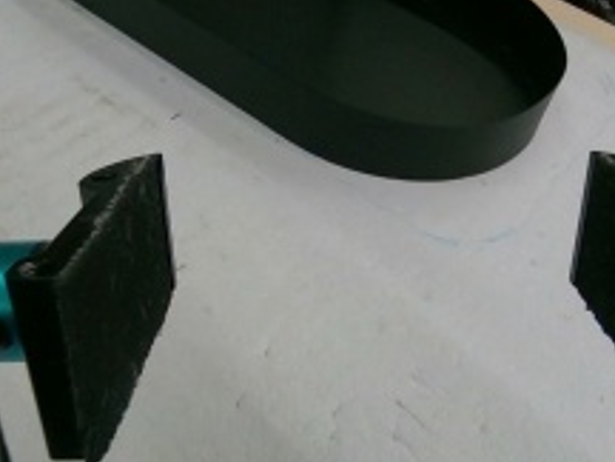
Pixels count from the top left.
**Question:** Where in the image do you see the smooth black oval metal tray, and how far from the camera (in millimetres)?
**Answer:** (x=519, y=124), 249 mm

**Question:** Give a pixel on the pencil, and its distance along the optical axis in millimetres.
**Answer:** I can't spot any pencil.

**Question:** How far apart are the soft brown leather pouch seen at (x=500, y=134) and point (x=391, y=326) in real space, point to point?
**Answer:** This image doesn't seem to have a soft brown leather pouch in it.

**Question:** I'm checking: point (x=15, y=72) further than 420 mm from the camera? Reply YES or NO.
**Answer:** NO

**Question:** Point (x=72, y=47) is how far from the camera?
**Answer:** around 285 mm

